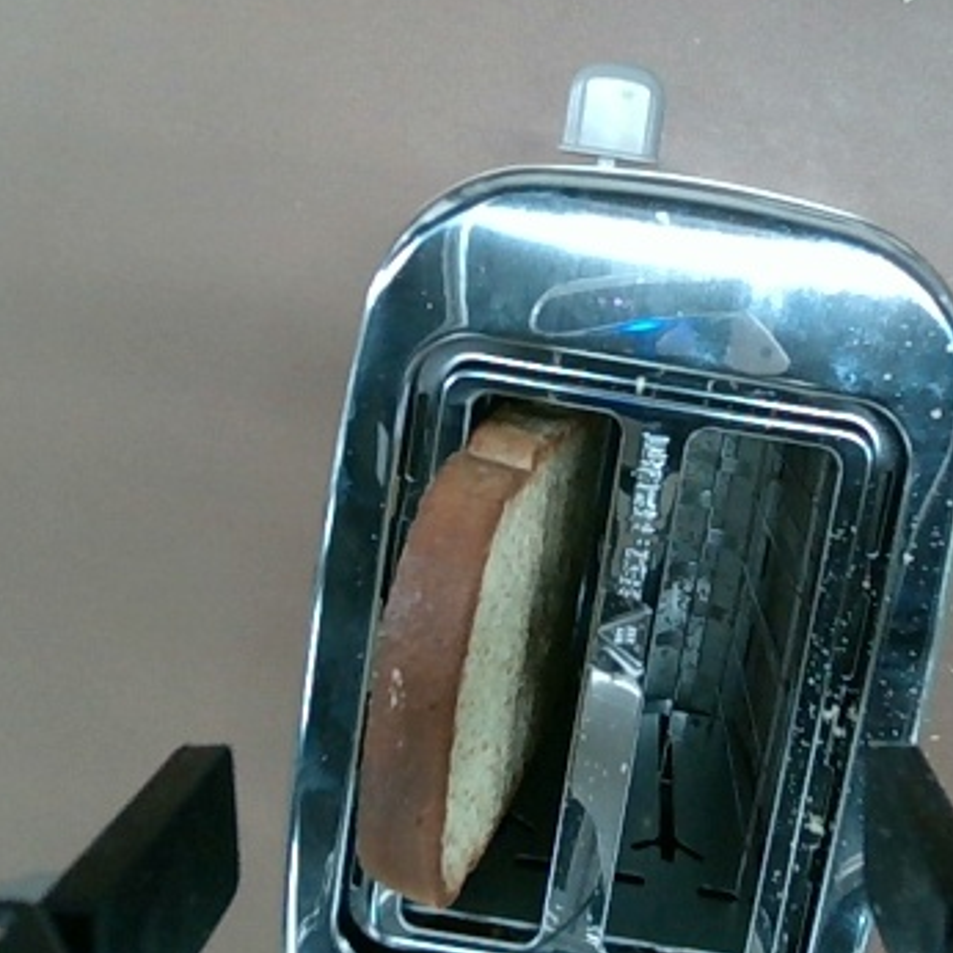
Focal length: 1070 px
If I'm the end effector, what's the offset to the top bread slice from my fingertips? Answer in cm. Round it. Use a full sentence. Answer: In the end effector's own frame, reaching the top bread slice takes a move of 2 cm left, 1 cm up and 6 cm forward.
